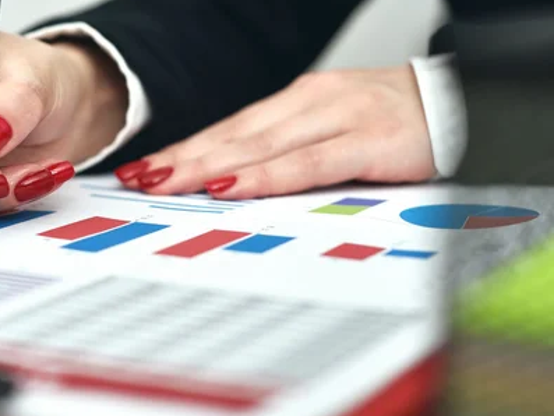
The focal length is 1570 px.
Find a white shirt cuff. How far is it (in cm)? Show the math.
Location: (130, 80)
Opposite edges: (76, 21), (131, 138)
Size in the image = sqrt((131 - 76)**2 + (138 - 21)**2) = 129 px
Real size ~ 6.3 cm
Distance = focal length * real size / size in the image = 1570 * 6.3 / 129 = 76.7 cm
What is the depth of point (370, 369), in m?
0.471
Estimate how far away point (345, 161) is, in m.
0.710
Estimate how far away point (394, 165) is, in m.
0.711
